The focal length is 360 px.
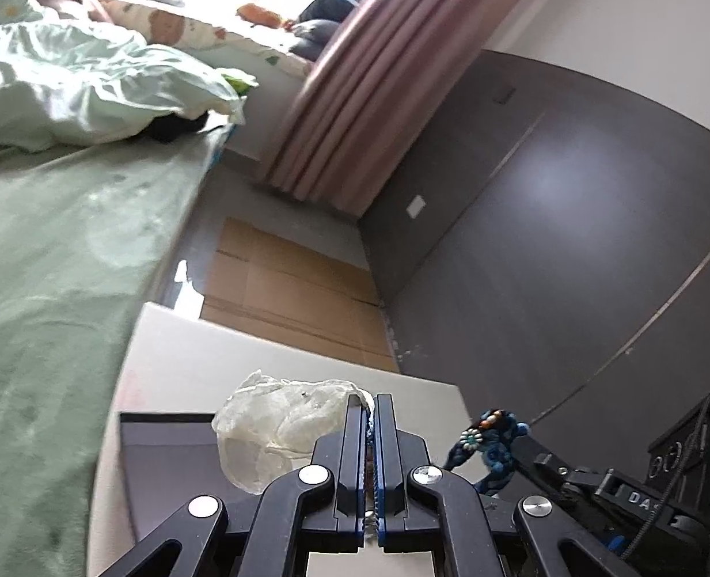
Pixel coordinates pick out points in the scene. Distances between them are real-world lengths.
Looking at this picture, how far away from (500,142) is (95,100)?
116.7 cm

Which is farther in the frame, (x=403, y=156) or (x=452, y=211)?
(x=403, y=156)

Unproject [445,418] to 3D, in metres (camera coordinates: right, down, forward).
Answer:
(0.118, 0.169, 0.432)

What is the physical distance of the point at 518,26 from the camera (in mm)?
1194

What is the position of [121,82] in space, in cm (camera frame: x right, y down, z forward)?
(-46.0, -41.6, 50.0)

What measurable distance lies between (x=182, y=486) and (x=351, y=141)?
151.3cm

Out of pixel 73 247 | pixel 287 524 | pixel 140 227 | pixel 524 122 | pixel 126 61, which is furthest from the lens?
pixel 524 122

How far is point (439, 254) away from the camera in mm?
1198

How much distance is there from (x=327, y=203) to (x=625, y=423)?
61.31 inches

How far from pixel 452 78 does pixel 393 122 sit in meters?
0.370

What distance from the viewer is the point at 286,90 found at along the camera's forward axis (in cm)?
141.3

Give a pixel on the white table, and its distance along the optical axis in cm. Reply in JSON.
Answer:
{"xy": [226, 361], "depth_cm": 32.7}

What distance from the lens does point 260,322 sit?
1007 millimetres

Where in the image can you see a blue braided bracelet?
(485,442)

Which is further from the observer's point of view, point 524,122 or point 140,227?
point 524,122

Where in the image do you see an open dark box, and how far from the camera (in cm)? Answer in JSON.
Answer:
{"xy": [169, 442], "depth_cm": 22.1}

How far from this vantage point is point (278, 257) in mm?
1299

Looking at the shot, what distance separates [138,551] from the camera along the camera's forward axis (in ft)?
0.154

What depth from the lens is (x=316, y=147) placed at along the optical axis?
4.906 ft

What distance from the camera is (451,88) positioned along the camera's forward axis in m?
1.461

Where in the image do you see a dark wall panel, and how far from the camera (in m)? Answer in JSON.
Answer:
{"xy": [566, 235], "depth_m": 0.771}

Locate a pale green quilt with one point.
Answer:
[19, 235]

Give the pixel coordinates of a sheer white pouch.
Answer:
[278, 431]
